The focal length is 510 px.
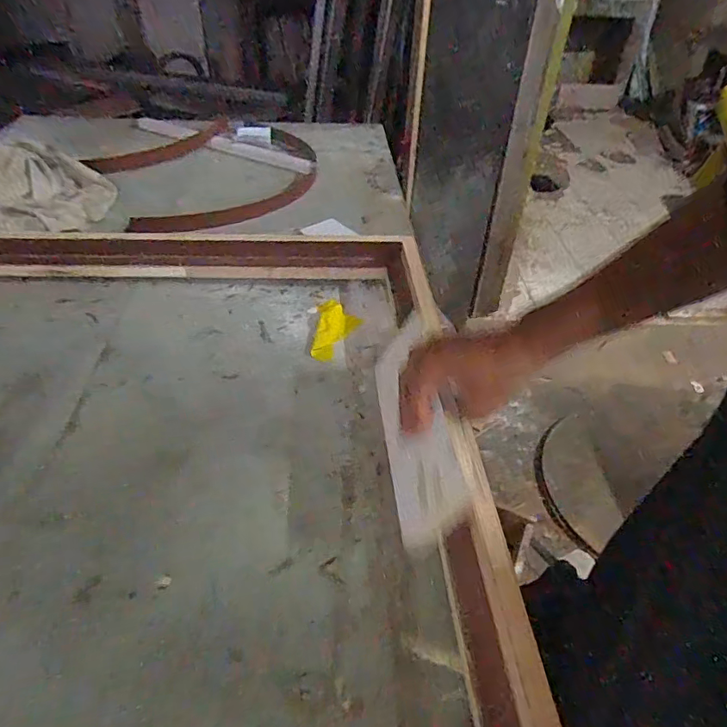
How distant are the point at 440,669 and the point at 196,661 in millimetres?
179

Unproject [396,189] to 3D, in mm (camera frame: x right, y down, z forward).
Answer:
(68, -357, 1034)

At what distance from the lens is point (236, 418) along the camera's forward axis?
55.2 cm

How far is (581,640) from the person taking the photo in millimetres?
325

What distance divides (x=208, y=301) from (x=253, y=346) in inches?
4.91

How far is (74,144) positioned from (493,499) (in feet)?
4.076

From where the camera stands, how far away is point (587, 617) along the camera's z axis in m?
0.332

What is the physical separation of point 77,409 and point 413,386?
0.367m

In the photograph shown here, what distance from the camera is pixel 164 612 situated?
1.298ft

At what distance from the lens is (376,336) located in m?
0.666

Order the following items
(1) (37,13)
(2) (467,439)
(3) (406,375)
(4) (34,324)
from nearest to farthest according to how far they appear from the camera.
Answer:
(2) (467,439)
(3) (406,375)
(4) (34,324)
(1) (37,13)

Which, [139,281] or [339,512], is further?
[139,281]

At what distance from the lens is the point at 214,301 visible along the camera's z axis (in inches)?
27.98

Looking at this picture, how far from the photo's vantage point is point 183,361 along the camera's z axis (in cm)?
61.3

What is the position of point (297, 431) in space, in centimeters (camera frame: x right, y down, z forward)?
(-7.0, 7.3, 53.7)

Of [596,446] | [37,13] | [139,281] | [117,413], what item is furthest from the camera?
[37,13]

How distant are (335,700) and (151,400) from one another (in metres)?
0.355

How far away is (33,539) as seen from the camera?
0.426 metres

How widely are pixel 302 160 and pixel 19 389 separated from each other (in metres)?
0.761

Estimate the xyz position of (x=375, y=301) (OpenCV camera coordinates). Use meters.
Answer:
(0.017, -0.088, 0.723)

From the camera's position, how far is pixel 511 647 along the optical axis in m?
0.341

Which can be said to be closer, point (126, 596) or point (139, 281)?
point (126, 596)

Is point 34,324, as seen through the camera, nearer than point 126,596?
No
